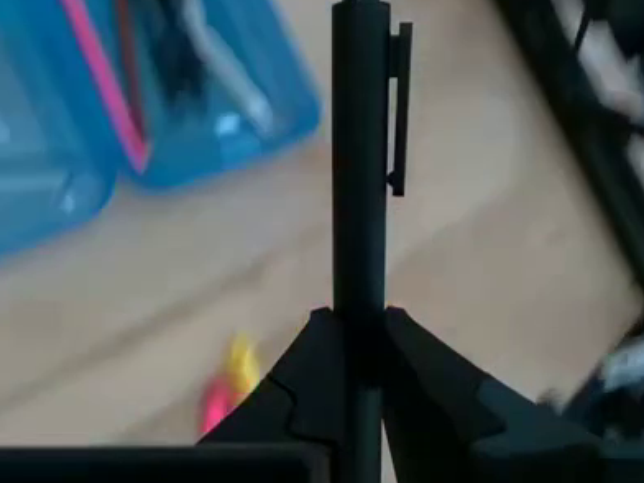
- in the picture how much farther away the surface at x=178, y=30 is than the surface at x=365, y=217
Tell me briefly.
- 26.6 cm.
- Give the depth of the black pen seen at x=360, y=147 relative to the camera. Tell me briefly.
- Estimated at 9.7 cm.
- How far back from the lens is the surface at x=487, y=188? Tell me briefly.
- That's 50.1 cm.
